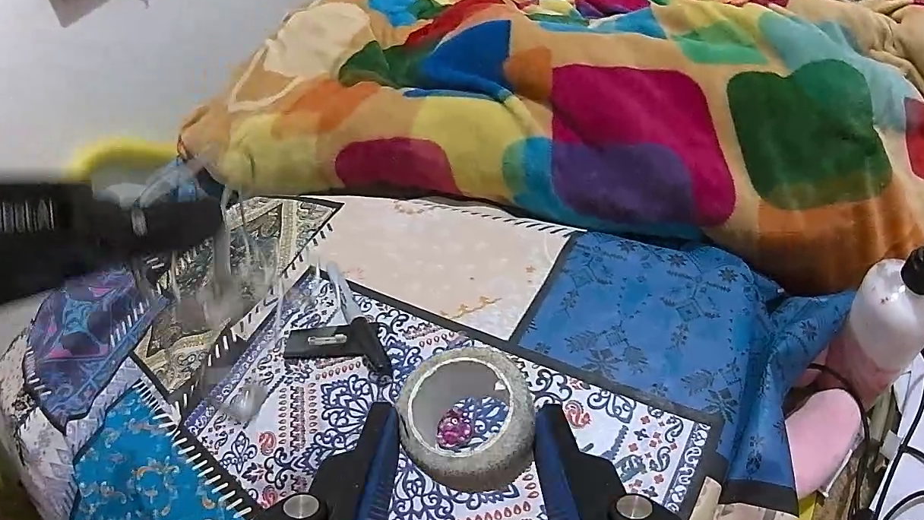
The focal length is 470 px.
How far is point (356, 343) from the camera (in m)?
0.319
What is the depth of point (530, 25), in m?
0.428
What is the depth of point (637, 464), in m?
0.223
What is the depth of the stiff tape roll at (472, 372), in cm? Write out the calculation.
Actual span ≈ 3.9 cm
Edges: (458, 349), (475, 491)
Span in the image = √((475 − 458)² + (491 − 349)²) = 143 px
Distance from the camera = focal length × actual span ÷ span in the image = 470 × 3.9 ÷ 143 = 12.8 cm
